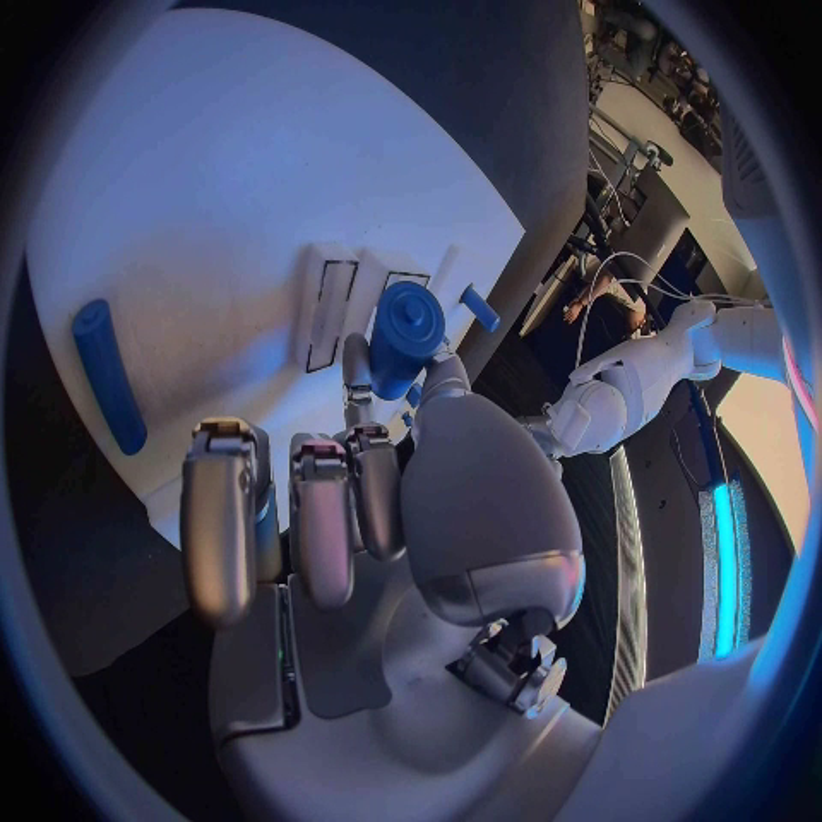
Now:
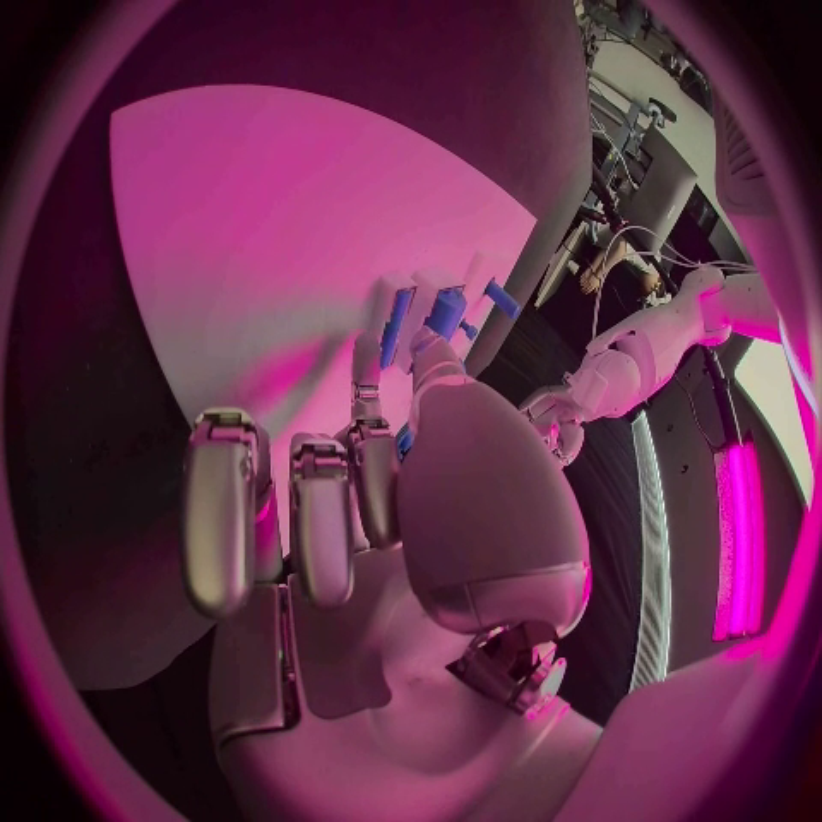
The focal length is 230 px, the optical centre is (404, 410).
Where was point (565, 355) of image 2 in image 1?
[547, 386]
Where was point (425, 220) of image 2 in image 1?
[377, 182]
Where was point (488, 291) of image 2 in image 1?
[466, 300]
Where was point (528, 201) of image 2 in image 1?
[516, 205]
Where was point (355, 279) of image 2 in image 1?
[274, 243]
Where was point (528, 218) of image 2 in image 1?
[516, 225]
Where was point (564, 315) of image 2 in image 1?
[547, 347]
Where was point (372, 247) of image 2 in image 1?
[298, 203]
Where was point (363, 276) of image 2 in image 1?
[286, 241]
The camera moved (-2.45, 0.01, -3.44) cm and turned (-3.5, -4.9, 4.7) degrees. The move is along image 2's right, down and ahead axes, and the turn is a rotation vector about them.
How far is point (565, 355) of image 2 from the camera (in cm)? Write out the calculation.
Match in image 1: (547, 386)
Lens distortion: too large to triangulate
Estimated depth ~ 196.9 cm
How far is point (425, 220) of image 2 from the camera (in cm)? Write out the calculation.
Match in image 1: (377, 182)
Lens distortion: too large to triangulate
Estimated depth ~ 11.7 cm
